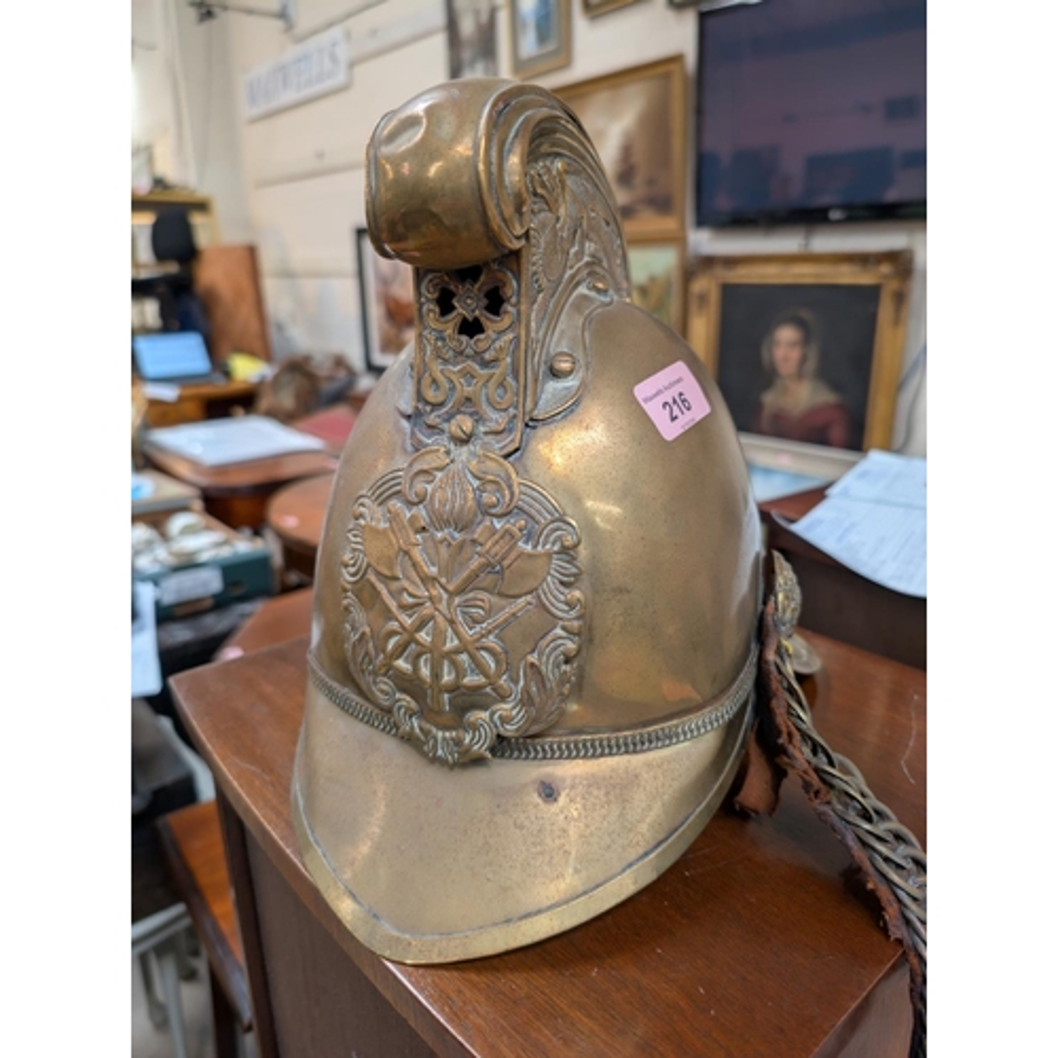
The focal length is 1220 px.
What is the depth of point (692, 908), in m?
1.042
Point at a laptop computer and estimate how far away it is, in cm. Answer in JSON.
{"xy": [174, 358], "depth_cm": 389.5}
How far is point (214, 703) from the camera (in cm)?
130.1
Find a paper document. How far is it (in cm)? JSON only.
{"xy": [233, 441], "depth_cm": 311.0}
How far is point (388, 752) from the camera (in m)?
1.077
